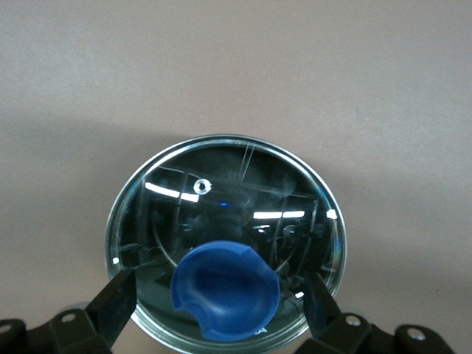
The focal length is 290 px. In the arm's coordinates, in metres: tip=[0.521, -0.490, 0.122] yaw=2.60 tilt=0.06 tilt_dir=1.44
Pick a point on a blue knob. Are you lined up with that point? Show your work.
Blue knob: pixel (225, 290)
Spot straight below the gripper: (220, 288)
Error right in the image ≈ 0.003 m
Error up in the image ≈ 0.002 m
Image right, in the arm's axes = (cos(yaw), sin(yaw)) = (cos(2.60), sin(2.60)) = (-0.857, 0.516)
Image up, in the arm's axes = (-sin(yaw), cos(yaw)) = (-0.516, -0.857)
Move = error right × image right + error up × image up = 0.003 × (-0.857, 0.516) + 0.002 × (-0.516, -0.857) = (-0.004, 0.000) m
New position = tip + move = (0.521, -0.490) + (-0.004, 0.000) = (0.517, -0.490) m
Distance to move = √((-0.004)² + 0.000²) = 0.004 m
Lined up (within 0.02 m)? 0.004 < 0.02, so yes
